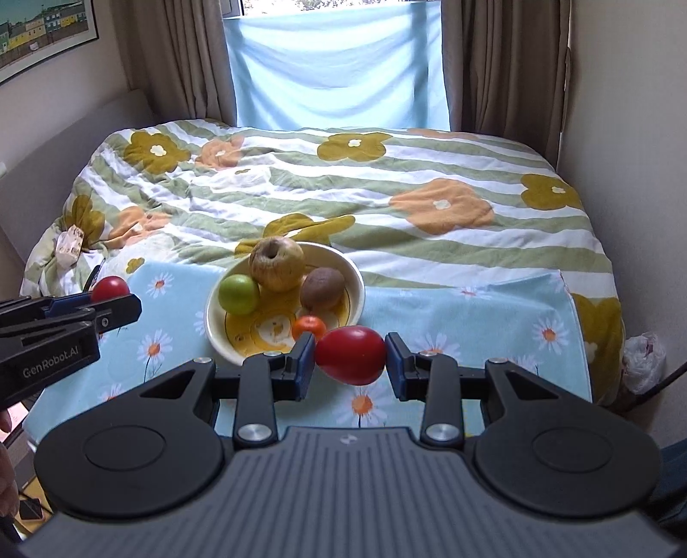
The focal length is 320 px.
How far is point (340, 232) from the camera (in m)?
0.761
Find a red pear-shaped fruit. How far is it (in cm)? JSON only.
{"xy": [351, 354], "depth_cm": 12.8}
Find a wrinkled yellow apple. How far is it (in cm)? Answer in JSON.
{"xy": [277, 264], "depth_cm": 37.9}
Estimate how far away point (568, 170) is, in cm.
107.7
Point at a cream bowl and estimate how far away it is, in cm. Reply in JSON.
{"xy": [357, 275], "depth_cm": 39.0}
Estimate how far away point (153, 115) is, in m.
1.449
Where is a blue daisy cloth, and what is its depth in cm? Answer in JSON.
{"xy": [472, 326], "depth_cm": 35.9}
